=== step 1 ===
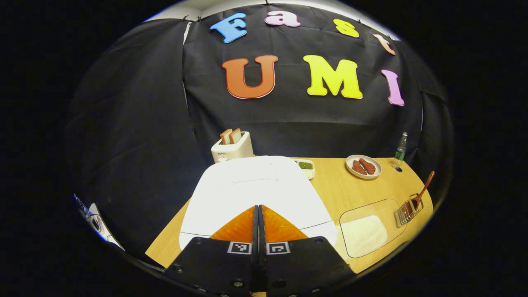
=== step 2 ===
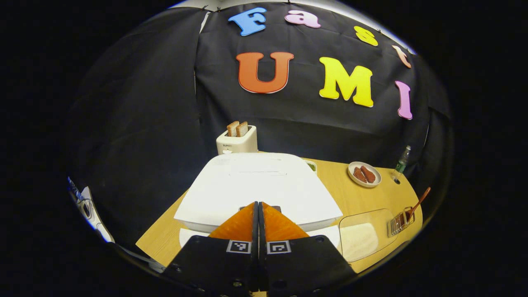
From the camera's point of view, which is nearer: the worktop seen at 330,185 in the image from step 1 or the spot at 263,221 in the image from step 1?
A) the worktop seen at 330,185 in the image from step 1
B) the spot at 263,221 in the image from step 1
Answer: B
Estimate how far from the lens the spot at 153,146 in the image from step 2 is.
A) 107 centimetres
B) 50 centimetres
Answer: B
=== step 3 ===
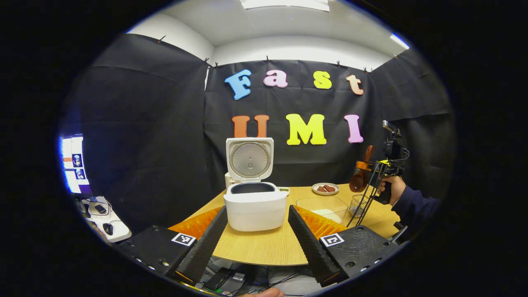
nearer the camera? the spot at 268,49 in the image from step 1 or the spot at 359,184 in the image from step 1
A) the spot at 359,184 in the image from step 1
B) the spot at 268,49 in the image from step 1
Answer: A
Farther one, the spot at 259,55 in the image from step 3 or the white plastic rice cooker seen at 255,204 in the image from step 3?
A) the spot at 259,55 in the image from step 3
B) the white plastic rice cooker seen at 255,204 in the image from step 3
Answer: A
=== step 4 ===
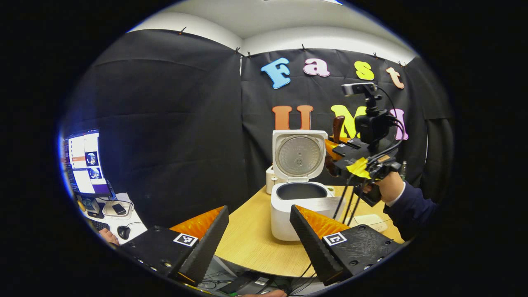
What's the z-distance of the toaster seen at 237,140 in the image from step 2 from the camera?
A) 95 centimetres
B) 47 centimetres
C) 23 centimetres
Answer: B
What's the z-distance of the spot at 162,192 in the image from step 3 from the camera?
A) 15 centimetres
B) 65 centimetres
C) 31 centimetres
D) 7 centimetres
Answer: B
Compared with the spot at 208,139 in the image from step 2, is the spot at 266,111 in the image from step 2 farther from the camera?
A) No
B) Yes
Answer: A
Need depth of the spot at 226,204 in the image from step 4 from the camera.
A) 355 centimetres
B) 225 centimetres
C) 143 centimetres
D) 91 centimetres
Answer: D
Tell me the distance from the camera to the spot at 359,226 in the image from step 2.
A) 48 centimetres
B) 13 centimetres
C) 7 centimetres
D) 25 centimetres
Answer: D
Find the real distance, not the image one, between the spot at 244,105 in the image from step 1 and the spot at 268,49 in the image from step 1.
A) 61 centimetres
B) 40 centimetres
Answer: B
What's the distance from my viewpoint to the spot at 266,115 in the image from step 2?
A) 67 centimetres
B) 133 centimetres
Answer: A
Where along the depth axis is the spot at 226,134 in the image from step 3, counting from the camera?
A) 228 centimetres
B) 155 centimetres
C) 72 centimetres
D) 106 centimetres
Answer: D
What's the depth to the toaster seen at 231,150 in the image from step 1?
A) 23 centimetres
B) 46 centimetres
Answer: B
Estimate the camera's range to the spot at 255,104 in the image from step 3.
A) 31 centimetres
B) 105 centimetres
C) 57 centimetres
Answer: B
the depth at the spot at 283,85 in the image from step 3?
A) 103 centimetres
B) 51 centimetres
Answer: A
